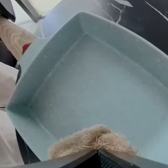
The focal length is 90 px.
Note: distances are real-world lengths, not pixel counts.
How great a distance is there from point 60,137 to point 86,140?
0.04 m

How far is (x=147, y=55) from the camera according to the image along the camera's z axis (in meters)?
0.09

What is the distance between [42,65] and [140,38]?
0.12 metres

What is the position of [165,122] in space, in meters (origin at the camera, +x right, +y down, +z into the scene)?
(0.098, 0.043, 0.082)

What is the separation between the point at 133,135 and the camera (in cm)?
8.9

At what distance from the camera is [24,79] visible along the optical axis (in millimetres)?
111

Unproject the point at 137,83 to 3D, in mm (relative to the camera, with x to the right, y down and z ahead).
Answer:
(64, -3, 105)

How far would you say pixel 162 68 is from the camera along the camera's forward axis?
0.09 meters

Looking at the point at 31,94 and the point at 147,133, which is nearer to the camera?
the point at 147,133

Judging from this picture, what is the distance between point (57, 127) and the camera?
0.12 metres

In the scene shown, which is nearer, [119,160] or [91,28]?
[119,160]

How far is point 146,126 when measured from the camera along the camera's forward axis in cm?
8.8

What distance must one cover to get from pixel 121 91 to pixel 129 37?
62mm

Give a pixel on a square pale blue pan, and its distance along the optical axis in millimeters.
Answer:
[112, 90], 110 millimeters

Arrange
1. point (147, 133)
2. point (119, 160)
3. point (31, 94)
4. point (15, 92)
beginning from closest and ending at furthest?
point (119, 160) → point (147, 133) → point (15, 92) → point (31, 94)

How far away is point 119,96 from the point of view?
0.349ft

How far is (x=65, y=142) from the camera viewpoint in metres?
0.11

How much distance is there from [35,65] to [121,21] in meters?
0.14
